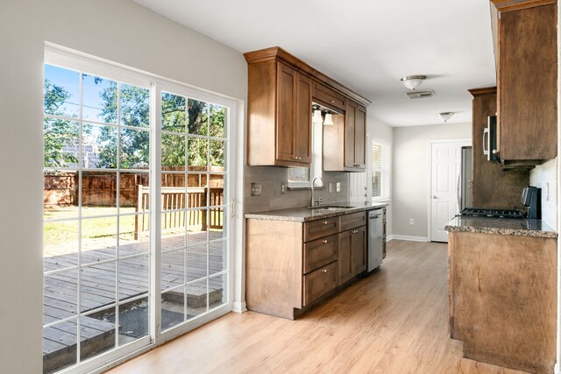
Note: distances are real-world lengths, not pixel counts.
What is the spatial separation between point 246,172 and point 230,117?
20.7 inches

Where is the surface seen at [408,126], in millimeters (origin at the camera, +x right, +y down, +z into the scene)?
(2620, -1242, 7816)

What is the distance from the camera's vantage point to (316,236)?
11.4ft

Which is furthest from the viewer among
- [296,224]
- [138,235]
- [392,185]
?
[392,185]

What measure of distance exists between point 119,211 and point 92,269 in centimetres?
40

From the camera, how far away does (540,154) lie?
2373mm

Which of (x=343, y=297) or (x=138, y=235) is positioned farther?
(x=343, y=297)

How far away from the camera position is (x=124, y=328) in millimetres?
2576

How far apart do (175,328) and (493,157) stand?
10.0ft

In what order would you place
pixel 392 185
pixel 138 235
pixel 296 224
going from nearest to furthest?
1. pixel 138 235
2. pixel 296 224
3. pixel 392 185

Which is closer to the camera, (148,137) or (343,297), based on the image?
(148,137)

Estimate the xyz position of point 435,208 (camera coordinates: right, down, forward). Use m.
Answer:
(3.03, 0.41, 7.45)

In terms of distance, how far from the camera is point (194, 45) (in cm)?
299

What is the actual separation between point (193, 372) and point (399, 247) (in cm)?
530

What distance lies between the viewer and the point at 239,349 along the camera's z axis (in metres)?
2.71

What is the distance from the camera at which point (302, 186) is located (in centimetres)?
451

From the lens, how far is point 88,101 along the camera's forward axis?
91.4 inches

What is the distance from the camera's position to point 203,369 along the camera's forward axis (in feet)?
7.89

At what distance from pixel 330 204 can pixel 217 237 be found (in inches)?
84.5

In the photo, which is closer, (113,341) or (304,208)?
(113,341)

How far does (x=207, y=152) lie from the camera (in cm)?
322

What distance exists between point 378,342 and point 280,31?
8.21 feet

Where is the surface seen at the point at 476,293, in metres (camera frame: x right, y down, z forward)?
(1.30, 0.71, 2.53)
